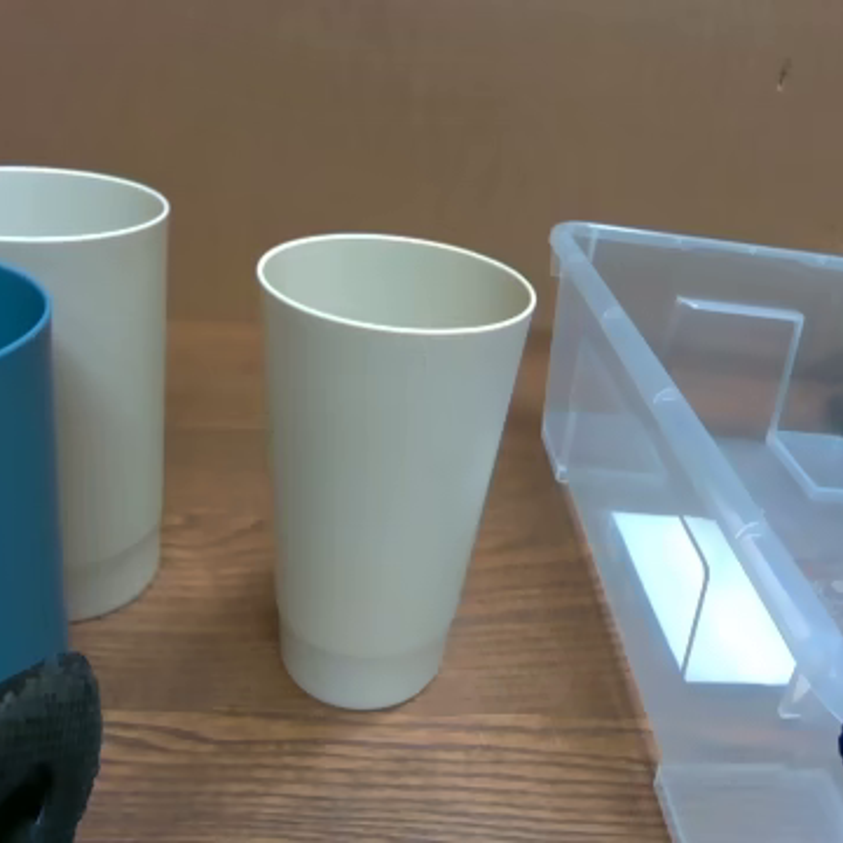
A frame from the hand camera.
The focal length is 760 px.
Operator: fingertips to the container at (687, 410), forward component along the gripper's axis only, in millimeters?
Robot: 182 millimeters more.
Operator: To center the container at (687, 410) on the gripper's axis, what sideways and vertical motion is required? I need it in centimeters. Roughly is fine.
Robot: The gripper should go 8 centimeters right and 5 centimeters down.
